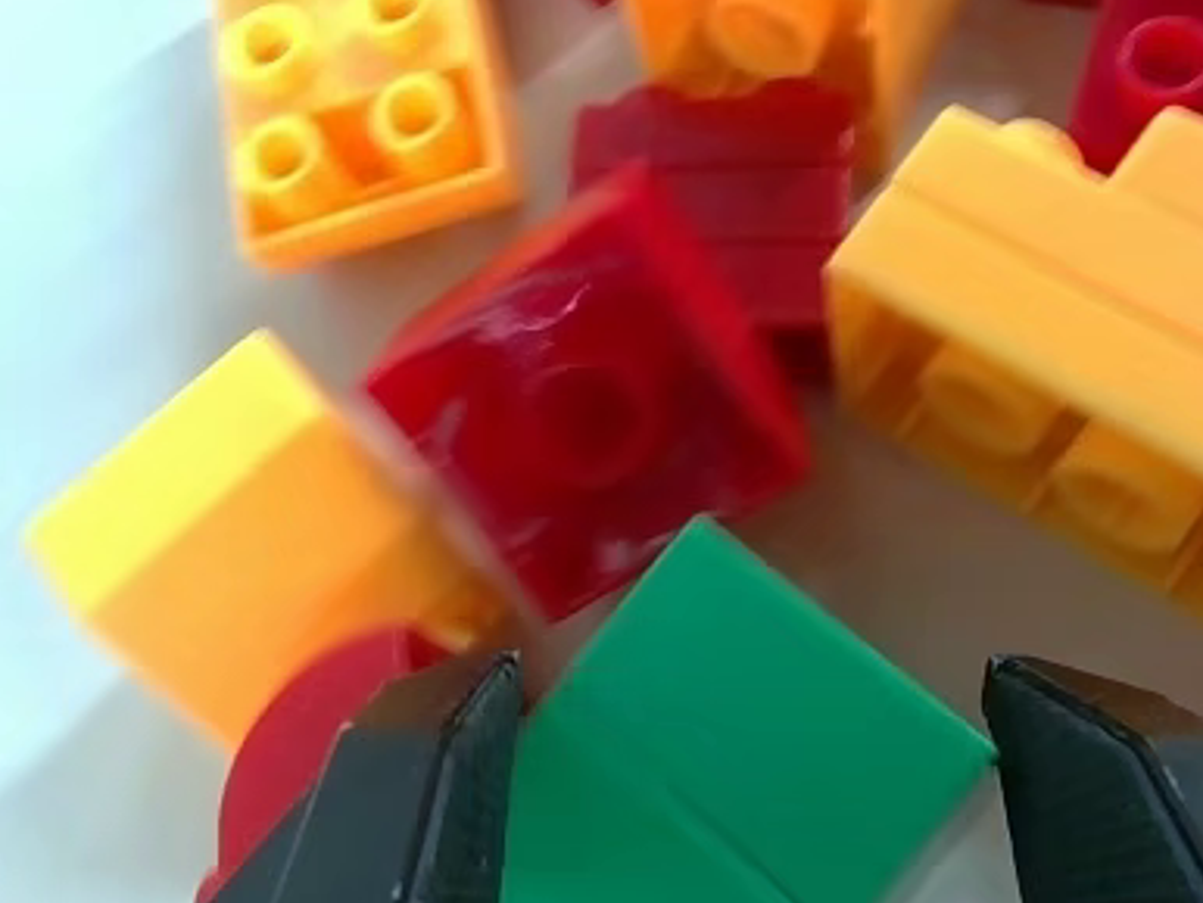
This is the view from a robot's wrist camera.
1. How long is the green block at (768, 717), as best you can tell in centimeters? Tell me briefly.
At full length, the green block at (768, 717) measures close to 3.0 cm.
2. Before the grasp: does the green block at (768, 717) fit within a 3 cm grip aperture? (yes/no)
Yes
